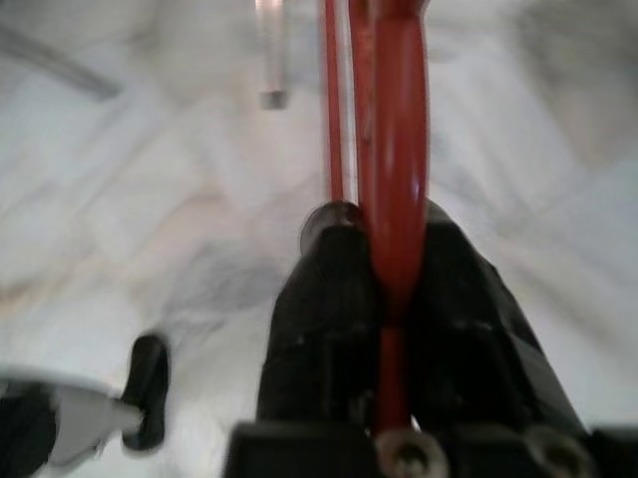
- point (x=246, y=433) camera range (mm): 56
- sensor-to-point (x=233, y=123) distance (mm): 812
- point (x=173, y=133) camera depth (mm): 826
- nearer to lens (point (x=151, y=91) / point (x=566, y=413)): point (x=566, y=413)
- point (x=366, y=265) vs point (x=622, y=139) closest: point (x=366, y=265)
